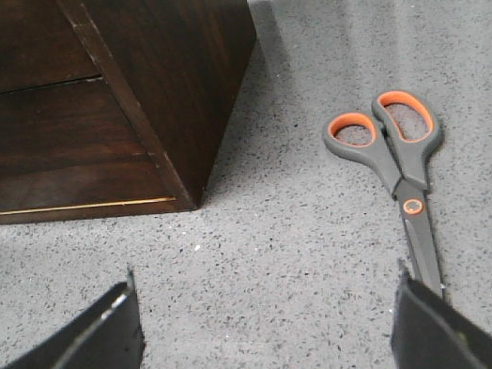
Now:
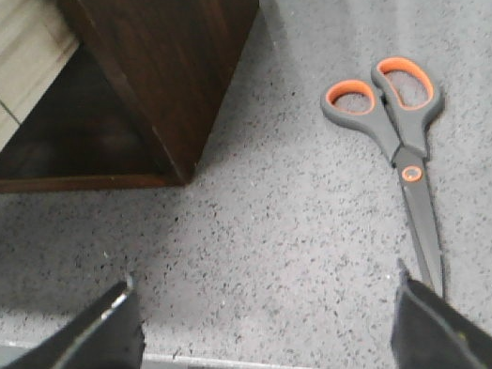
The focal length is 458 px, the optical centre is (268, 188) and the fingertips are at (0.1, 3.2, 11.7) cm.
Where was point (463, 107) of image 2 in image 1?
[462, 140]
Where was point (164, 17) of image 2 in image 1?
[173, 49]
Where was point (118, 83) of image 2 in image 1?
[133, 111]
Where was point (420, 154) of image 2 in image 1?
[421, 187]
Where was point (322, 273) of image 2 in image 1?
[325, 307]
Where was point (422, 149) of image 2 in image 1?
[422, 182]
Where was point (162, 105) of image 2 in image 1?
[173, 132]
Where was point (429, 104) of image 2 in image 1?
[429, 137]
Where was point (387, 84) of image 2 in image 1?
[387, 116]
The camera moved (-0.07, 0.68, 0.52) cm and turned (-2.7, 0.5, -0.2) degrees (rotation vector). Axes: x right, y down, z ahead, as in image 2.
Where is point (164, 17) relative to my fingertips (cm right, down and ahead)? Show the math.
Same point in image 1: (173, 49)
Lens distortion: small
Without the rotation = (173, 49) rotated by (2.7, -0.5, 0.2) degrees = (168, 24)
Disparity in y = 24 - 17 = 7 px, too small to triangulate
Estimated depth ≈ 30.4 cm
Right of the camera ≈ -6.8 cm
Down from the camera ≈ -11.2 cm
From the fingertips = (right, down, depth) - fingertips = (-6.8, -11.2, 30.4) - (0.1, 3.2, 11.7) = (-6.9, -14.4, 18.7) cm
If I closed now, would that point be between the fingertips? no
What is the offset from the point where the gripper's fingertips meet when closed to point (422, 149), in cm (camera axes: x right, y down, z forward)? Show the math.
Same point in image 1: (422, 182)
Lens distortion: small
Without the rotation = (422, 182) rotated by (2.7, -0.5, 0.2) degrees = (418, 161)
Disparity in y = 161 - 149 = 12 px
Pixels from centre = 161 - 188 = -27 px
Depth = (focal length * move down - pixels from centre * move ahead) / disparity = (458 * 0.68 - (-27) * 0.52) / 12 = (311.44 - (-14.04)) / 12 = 325.48 / 12 = 27.1 cm
Right of the camera = (x - centre x) * depth / focal length = (422 - 268) * 27.1 / 458 = 9.1 cm
Down from the camera = (y - centre y) * depth / focal length = (149 - 188) * 27.1 / 458 = -2.3 cm
From the fingertips = (right, down, depth) - fingertips = (9.1, -2.3, 27.1) - (0.1, 3.2, 11.7) = (9.0, -5.5, 15.4) cm
If I closed now, would that point be between the fingertips? no
